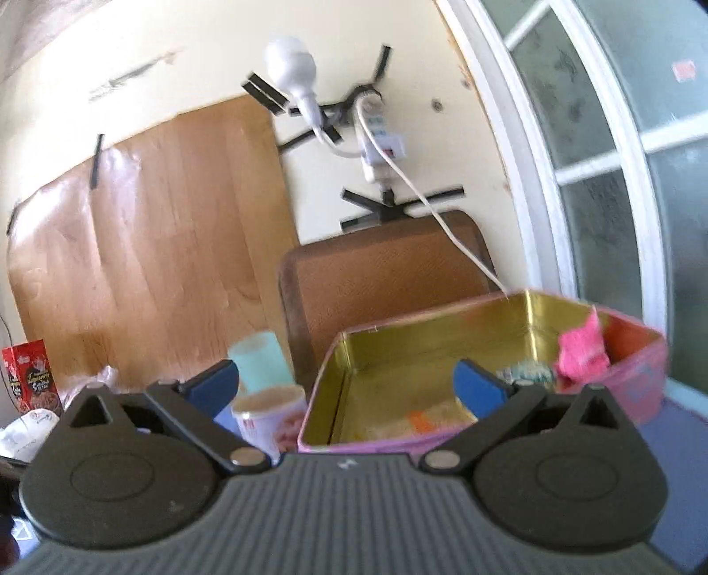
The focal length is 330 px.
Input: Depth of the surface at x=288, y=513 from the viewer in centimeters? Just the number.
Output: 4.3
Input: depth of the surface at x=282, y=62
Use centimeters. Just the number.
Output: 45.0
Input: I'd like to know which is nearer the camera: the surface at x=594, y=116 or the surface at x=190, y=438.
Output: surface at x=190, y=438
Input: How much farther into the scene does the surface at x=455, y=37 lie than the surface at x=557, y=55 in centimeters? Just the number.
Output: 20.4
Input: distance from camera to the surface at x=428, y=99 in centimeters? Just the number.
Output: 59.6
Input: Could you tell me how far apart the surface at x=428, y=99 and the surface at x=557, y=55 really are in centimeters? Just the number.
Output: 29.9
